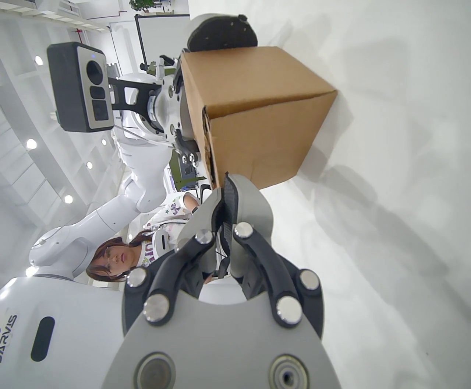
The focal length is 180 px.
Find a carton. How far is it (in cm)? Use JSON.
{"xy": [258, 111], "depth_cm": 9.3}
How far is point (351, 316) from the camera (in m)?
0.127
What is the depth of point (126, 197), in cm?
50.1
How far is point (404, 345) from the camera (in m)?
0.086
